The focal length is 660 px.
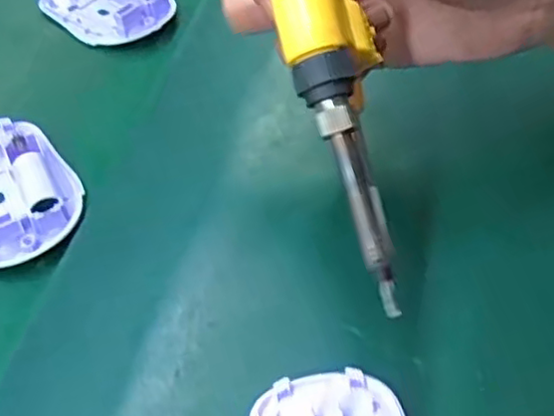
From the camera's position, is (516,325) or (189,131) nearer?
(516,325)

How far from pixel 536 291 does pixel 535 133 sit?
0.307 feet

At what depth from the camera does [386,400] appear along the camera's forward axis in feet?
0.774

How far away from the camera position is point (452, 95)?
0.327 m

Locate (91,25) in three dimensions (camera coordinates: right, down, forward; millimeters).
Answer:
(-113, -111, 395)

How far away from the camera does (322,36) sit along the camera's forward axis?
19.6 centimetres

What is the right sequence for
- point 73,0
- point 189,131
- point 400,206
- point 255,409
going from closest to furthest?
point 255,409 < point 400,206 < point 189,131 < point 73,0

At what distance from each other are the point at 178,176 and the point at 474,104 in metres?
0.151

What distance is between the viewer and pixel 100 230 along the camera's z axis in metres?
0.294

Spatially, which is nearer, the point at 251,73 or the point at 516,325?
the point at 516,325

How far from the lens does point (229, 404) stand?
23.9 cm

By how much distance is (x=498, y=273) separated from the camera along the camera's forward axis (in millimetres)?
265

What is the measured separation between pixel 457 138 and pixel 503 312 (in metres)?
0.096

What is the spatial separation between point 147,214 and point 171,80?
9.1 centimetres

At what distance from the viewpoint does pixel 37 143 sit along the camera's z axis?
0.324 m

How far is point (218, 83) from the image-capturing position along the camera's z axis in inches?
13.77

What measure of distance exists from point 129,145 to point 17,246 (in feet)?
0.243

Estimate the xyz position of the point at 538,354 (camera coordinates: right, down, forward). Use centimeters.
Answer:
(9.8, 5.5, 24.8)

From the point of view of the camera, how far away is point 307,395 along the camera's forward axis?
0.786ft

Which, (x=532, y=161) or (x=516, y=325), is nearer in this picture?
(x=516, y=325)

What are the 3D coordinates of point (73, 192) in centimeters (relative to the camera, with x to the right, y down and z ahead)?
(-9.7, -0.7, 31.2)

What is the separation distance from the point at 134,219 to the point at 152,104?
7.6 centimetres

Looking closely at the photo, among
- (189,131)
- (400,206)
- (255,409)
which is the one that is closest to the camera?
(255,409)
